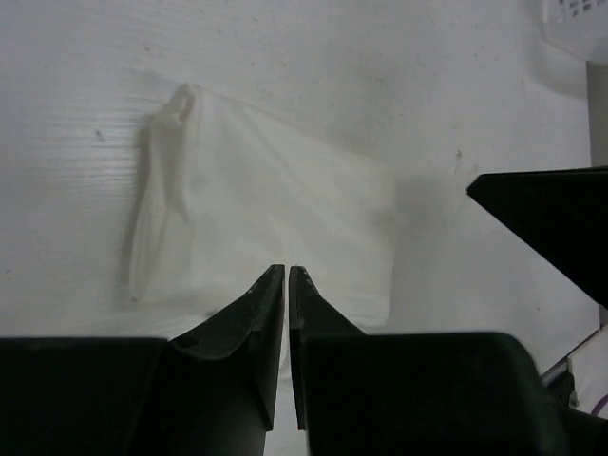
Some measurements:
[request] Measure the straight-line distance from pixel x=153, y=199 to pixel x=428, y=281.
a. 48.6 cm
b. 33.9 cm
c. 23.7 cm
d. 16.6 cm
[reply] c
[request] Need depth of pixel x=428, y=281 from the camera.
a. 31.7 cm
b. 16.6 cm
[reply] a
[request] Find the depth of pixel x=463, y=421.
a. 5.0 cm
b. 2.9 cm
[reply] b
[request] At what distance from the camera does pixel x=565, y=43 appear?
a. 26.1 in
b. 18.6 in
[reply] b
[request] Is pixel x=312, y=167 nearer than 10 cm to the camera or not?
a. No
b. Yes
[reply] a
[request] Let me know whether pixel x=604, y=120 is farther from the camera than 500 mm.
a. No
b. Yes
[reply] b
